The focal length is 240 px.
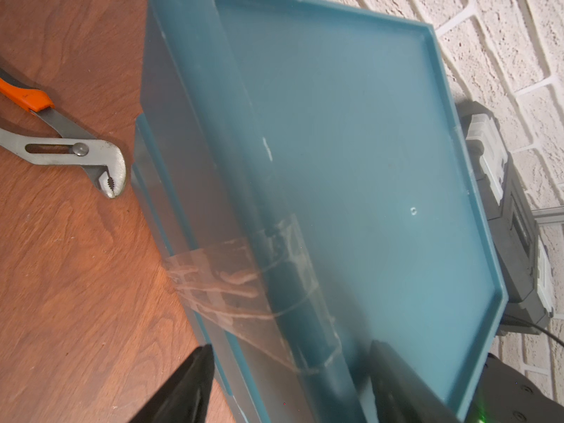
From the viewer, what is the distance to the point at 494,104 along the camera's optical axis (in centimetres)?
43.0

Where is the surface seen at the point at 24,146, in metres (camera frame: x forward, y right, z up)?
(0.214, -0.219, 0.052)

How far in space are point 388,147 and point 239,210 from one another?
96mm

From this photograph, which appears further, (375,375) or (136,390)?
(136,390)

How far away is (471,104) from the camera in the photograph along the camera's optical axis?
1.377 ft

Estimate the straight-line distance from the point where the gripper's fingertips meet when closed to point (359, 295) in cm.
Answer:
3.4

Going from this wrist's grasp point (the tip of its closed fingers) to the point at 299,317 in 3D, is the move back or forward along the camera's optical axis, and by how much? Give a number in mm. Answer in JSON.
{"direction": "back", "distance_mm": 27}

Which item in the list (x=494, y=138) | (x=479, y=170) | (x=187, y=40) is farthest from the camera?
(x=494, y=138)

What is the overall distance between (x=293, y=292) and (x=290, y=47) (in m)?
0.089

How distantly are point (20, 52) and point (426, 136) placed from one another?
13.92 inches

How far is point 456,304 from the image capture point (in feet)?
0.458

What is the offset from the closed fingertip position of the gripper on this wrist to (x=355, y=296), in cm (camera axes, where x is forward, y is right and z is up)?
(0.4, 2.6, 1.8)

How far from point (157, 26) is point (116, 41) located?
27.7cm

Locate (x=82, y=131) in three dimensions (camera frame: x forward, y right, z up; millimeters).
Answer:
(238, -191, 72)

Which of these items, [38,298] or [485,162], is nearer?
[38,298]

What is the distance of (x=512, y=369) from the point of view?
0.179 metres

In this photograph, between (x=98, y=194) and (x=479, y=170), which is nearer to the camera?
(x=98, y=194)

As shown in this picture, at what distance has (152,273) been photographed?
25.6 centimetres

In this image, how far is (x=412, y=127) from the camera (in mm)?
142

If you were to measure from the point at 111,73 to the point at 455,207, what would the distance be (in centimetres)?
34.8

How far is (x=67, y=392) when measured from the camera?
21.1cm

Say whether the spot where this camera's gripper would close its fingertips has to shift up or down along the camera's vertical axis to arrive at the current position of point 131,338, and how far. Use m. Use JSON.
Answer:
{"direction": "down", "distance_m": 0.066}

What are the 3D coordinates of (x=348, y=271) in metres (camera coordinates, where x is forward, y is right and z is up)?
(0.099, 0.028, -0.024)

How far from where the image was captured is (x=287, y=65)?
95mm

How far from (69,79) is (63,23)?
0.056m

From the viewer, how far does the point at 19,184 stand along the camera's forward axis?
21.5cm

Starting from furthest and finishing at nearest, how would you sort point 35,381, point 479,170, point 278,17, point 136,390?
point 479,170, point 136,390, point 35,381, point 278,17
